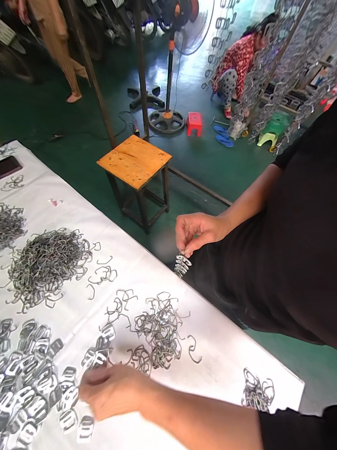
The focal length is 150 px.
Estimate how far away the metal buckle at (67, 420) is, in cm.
30.1
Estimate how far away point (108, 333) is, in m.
0.361
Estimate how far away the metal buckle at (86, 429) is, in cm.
29.6
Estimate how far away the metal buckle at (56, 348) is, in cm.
34.7
